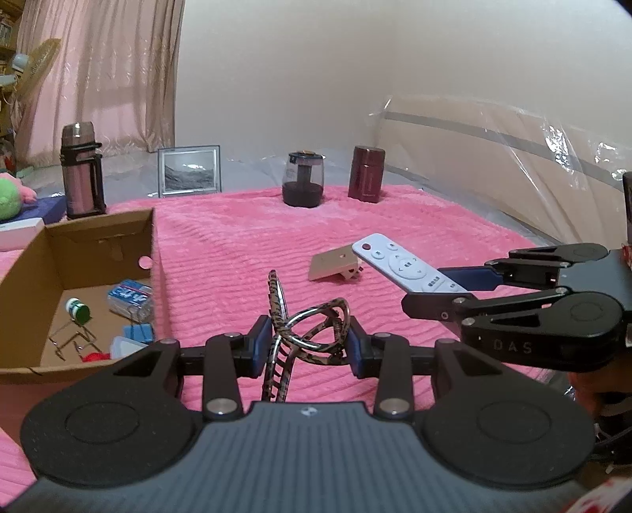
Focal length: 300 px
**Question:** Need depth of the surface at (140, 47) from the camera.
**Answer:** Approximately 1.496 metres.

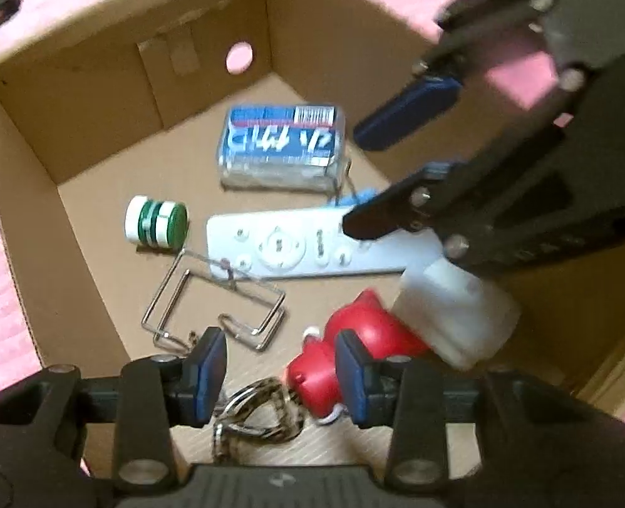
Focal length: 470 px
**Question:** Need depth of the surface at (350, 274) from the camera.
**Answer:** Approximately 0.294 metres.

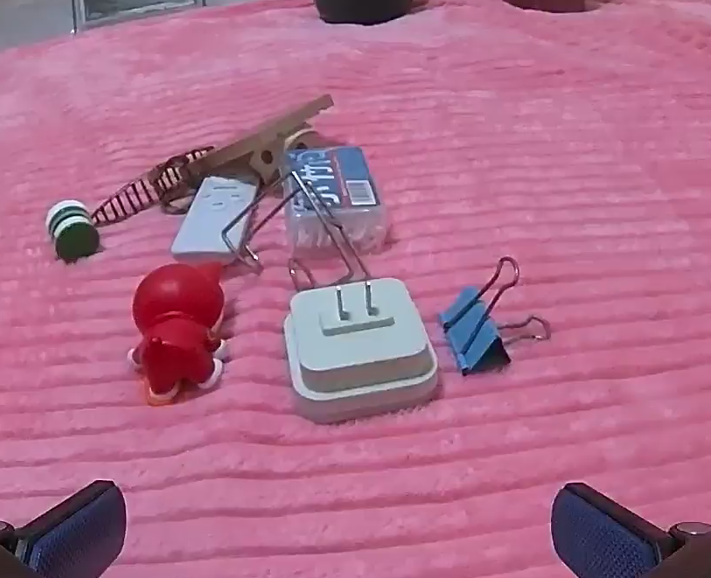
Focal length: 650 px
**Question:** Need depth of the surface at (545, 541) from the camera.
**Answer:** Approximately 0.225 metres.

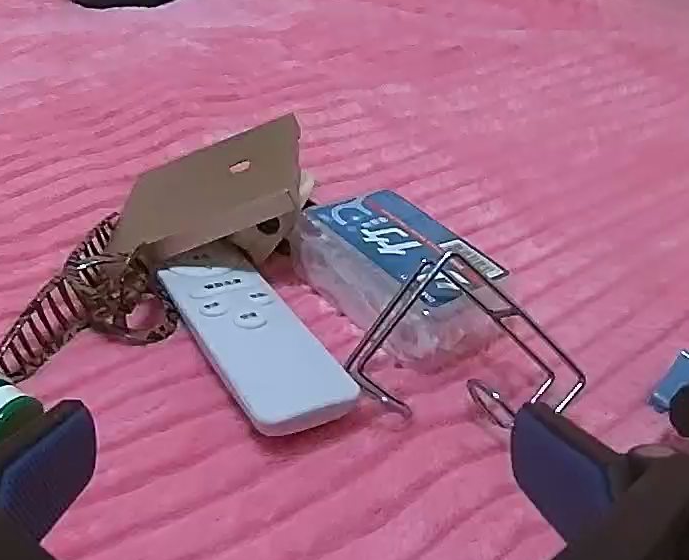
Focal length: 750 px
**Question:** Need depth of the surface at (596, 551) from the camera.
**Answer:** Approximately 0.073 metres.

